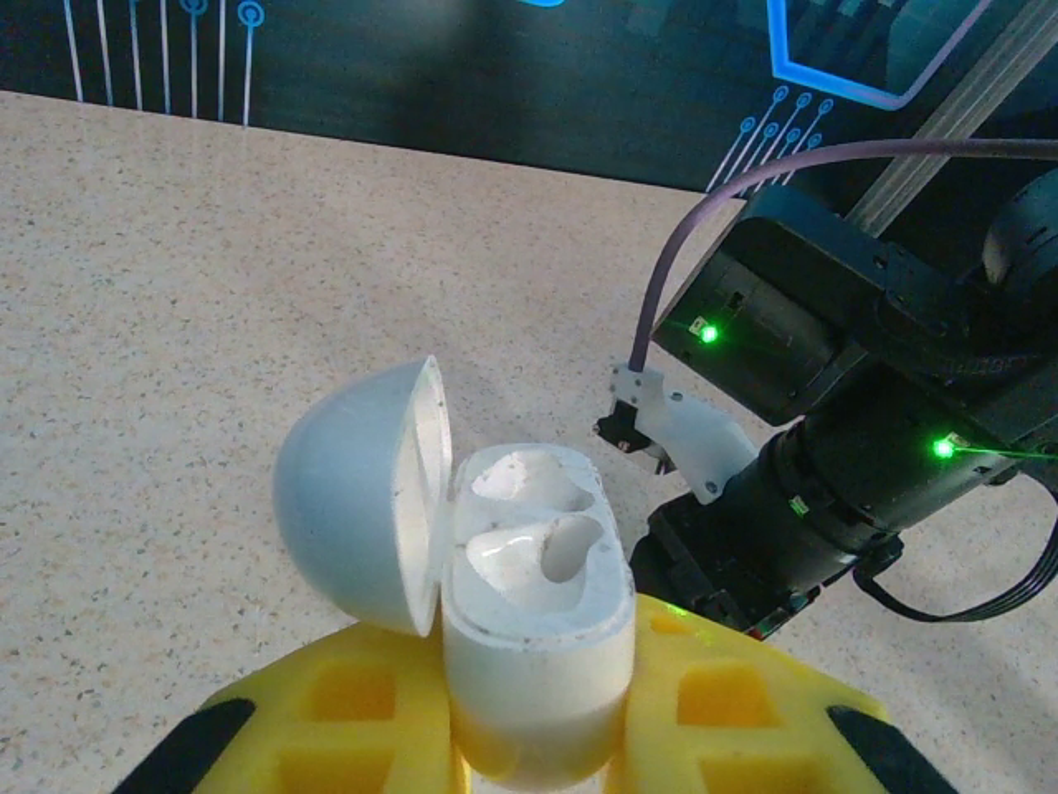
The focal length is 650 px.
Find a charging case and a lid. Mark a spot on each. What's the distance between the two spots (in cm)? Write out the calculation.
Charging case: pixel (516, 553), depth ≈ 6.8 cm
Lid: pixel (366, 462), depth ≈ 6.0 cm
Gap in the image plane ≈ 1.7 cm
Depth gap = 6.8 − 6.0 = 0.8 cm
Straight-line distance = √(gap in the image plane² + depth gap²) = √(1.7² + 0.8²) = 1.9 cm
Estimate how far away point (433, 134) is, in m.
0.58
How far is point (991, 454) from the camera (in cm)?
20.3
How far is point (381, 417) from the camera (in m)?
0.07
